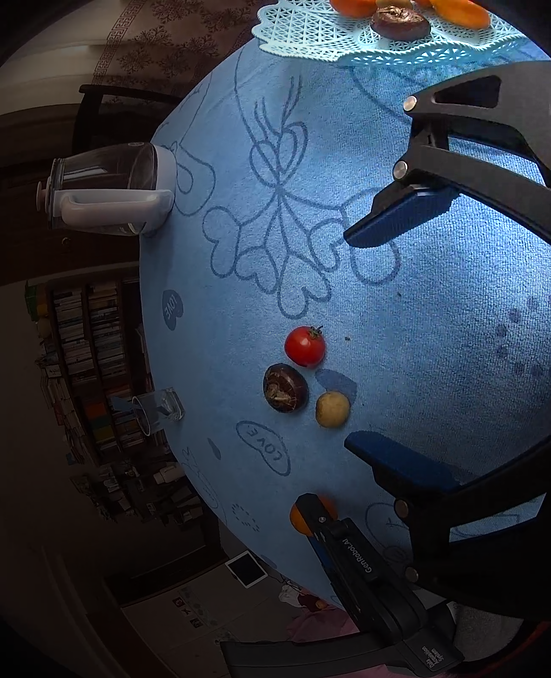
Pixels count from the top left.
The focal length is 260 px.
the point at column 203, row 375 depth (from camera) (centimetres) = 32.7
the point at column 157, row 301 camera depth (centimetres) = 40.2
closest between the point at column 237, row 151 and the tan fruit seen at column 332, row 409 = tan fruit seen at column 332, row 409
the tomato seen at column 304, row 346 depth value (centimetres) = 17.6
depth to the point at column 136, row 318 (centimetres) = 175.1
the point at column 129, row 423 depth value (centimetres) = 198.6
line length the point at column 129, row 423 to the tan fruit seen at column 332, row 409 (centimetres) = 237.7
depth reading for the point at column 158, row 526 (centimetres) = 278.9
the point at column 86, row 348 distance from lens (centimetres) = 150.8
